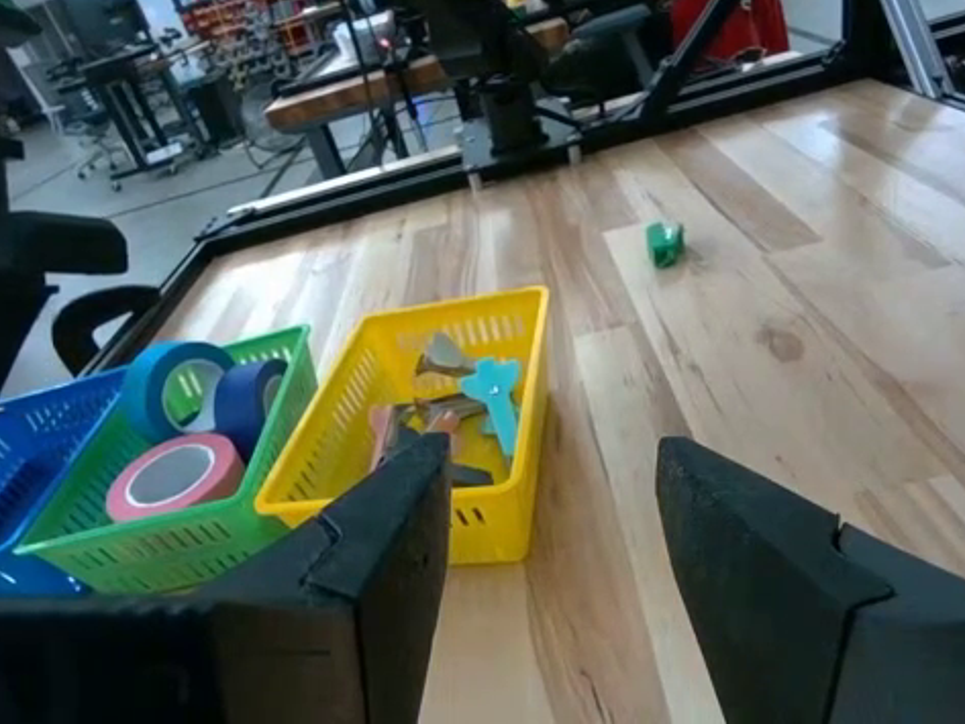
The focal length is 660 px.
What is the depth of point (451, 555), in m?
0.284
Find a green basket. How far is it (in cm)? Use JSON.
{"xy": [156, 553], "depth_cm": 29.4}
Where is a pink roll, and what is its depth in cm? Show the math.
Position in the image: (188, 472)
Edge pixels: (108, 493), (238, 457)
Size in pixels = sqrt((238 - 108)**2 + (493 - 457)**2) = 135 px
Physical size ~ 6.4 cm
Distance from the camera = focal length * physical size / size in pixels = 660 * 6.4 / 135 = 31.3 cm
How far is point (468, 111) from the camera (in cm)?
75.8
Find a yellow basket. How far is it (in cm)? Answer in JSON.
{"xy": [496, 325], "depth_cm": 37.8}
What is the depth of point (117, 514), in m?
0.300
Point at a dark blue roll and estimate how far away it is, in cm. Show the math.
Position in the image: (251, 380)
Edge pixels: (216, 392), (268, 412)
Size in pixels = sqrt((268 - 216)**2 + (412 - 392)**2) = 56 px
Physical size ~ 3.0 cm
Distance from the camera = focal length * physical size / size in pixels = 660 * 3.0 / 56 = 35.4 cm
